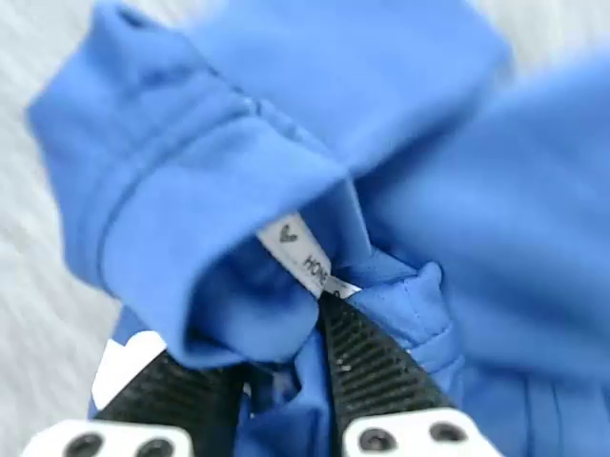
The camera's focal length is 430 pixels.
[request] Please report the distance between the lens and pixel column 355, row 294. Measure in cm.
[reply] About 12.5 cm
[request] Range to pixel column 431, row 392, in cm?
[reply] About 8.4 cm
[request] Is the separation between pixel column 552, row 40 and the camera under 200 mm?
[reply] Yes
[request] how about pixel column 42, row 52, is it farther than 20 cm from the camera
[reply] No
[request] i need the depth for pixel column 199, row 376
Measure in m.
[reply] About 0.091 m
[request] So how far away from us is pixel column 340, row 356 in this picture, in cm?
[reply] About 9.5 cm
